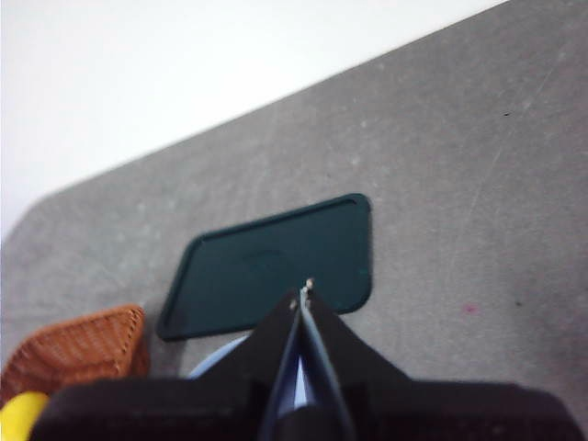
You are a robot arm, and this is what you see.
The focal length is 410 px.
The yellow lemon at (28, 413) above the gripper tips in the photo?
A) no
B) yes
A
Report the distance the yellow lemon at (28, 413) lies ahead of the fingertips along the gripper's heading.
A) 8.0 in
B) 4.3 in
A
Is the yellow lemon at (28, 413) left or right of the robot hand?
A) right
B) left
B
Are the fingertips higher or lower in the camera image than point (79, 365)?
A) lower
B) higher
B
